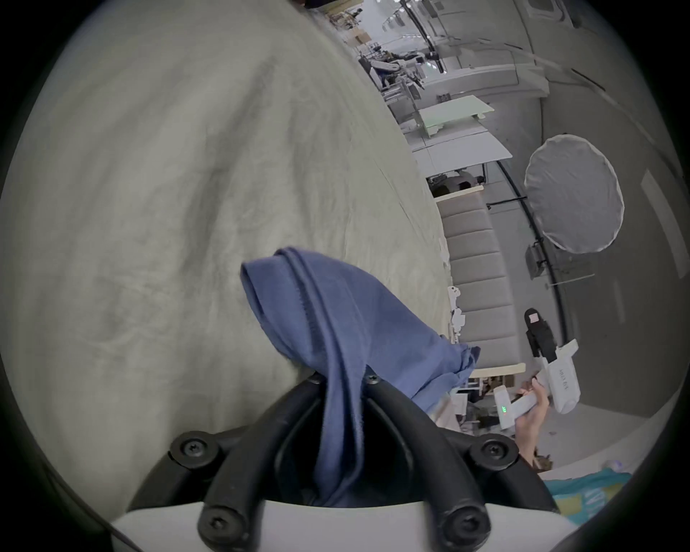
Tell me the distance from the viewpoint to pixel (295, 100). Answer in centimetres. Roughly 18.8 centimetres.
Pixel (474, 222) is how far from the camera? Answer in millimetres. 1125 millimetres, roughly.
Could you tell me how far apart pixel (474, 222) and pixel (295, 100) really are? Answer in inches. Roughly 51.3 inches.
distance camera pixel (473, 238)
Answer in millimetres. Roughly 1105 millimetres from the viewpoint.
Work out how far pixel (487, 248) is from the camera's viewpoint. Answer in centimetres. Somewhere near 103.7 centimetres.
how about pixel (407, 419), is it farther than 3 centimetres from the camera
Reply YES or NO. YES
